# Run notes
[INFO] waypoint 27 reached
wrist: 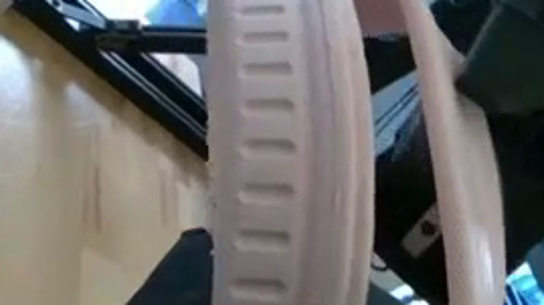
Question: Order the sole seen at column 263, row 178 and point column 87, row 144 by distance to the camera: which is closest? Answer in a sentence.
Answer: Comparing the sole seen at column 263, row 178 with point column 87, row 144, the nearer to the camera is the sole seen at column 263, row 178.

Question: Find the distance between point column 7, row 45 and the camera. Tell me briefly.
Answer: The depth of point column 7, row 45 is 51.6 cm.

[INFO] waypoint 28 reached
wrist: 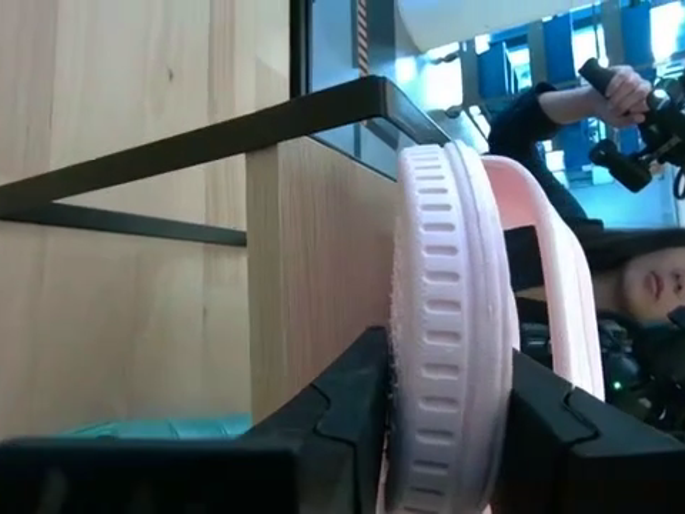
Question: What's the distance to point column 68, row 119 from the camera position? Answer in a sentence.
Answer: From where the picture was taken, point column 68, row 119 is about 23.5 cm away.

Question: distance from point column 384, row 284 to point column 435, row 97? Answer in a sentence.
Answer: The real-world distance between point column 384, row 284 and point column 435, row 97 is approximately 363.3 cm.

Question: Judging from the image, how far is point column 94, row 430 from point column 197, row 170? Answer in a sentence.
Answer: The segment joining point column 94, row 430 and point column 197, row 170 has a length of 16.2 cm.

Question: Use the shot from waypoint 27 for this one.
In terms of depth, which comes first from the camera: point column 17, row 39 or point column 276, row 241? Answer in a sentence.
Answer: Looking at point column 17, row 39 and point column 276, row 241, what sits nearer the lens is point column 276, row 241.

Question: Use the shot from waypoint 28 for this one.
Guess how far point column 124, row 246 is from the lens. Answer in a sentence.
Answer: In camera coordinates, point column 124, row 246 has a depth of 25.6 cm.

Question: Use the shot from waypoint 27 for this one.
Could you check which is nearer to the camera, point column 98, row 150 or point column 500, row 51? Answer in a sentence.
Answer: Measured from the camera, the closer of point column 98, row 150 and point column 500, row 51 is point column 500, row 51.

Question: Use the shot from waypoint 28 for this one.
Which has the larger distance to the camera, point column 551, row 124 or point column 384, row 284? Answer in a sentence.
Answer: Comparing point column 384, row 284 and point column 551, row 124, the more distant object is point column 551, row 124.

